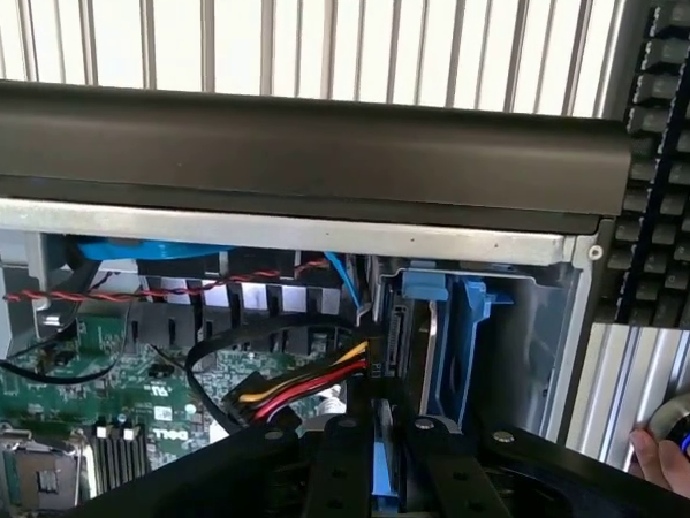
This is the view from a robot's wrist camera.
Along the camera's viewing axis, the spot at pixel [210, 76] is 30.8 centimeters out.
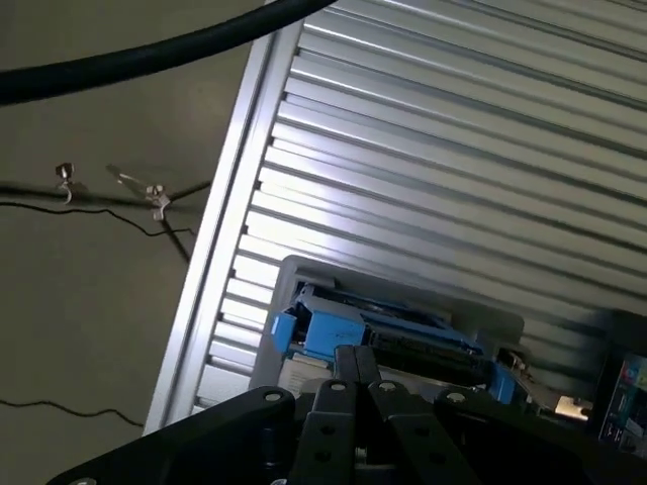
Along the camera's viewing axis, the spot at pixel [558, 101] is 34.1 centimeters out.
